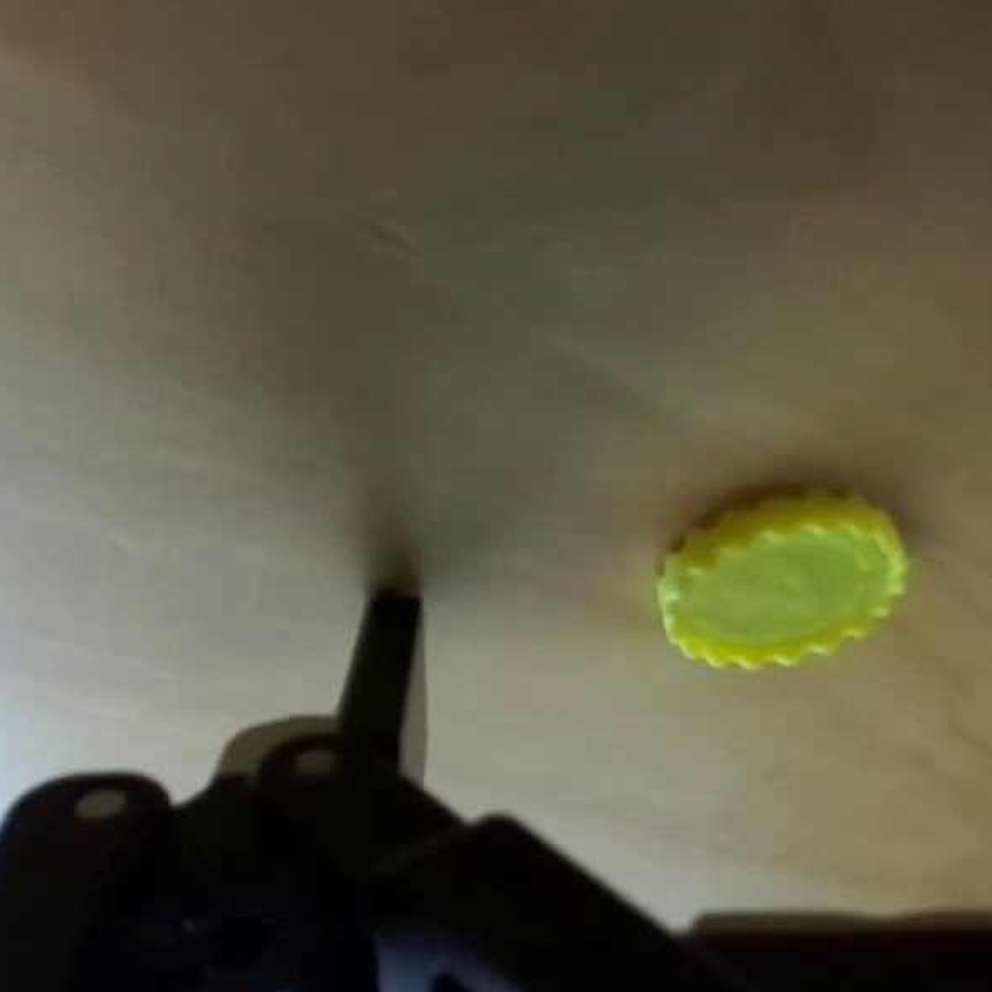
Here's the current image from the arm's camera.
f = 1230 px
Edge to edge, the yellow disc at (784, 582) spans 3 centimeters.
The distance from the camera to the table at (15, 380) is 12 centimeters.
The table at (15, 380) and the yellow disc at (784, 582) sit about 9 centimeters from each other.
